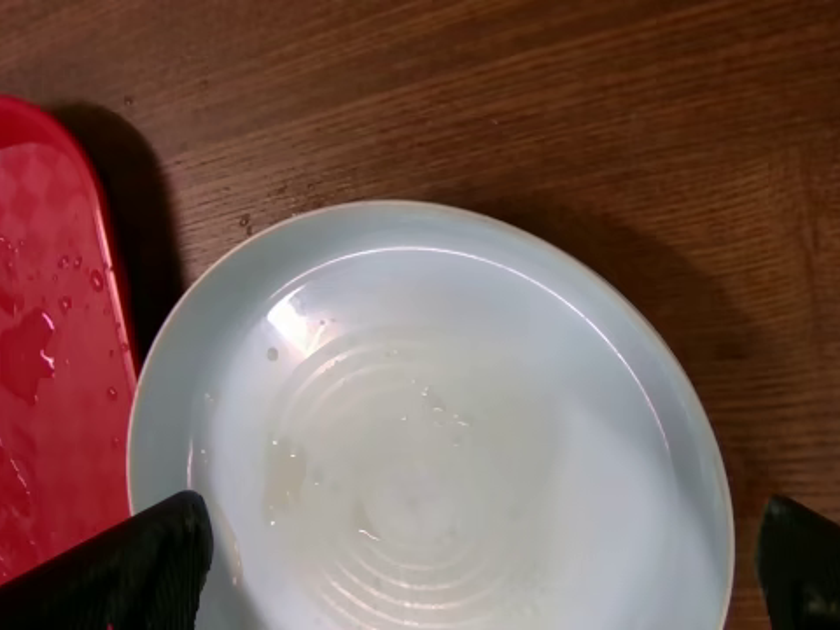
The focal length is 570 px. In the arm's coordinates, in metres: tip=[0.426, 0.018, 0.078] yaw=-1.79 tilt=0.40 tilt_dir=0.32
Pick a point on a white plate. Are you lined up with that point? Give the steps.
White plate: at (415, 403)
Where the gripper would land: (540, 408)
Error right in the picture: about -0.040 m
Error up in the picture: about -0.001 m
Picture right, in the arm's axes = (cos(yaw), sin(yaw)) = (cos(-1.79), sin(-1.79)) = (-0.217, -0.976)
Picture up, in the arm's axes = (-sin(yaw), cos(yaw)) = (0.976, -0.217)
Move = error right * picture right + error up * picture up = -0.040 * (-0.217, -0.976) + (-0.001) * (0.976, -0.217) = (0.008, 0.039) m
Target = tip + move = (0.426, 0.018) + (0.008, 0.039) = (0.434, 0.057) m
Length of the move = sqrt(0.008^2 + 0.039^2) = 0.040 m
Lined up (within 0.02 m)? 0.040 >= 0.02, so no
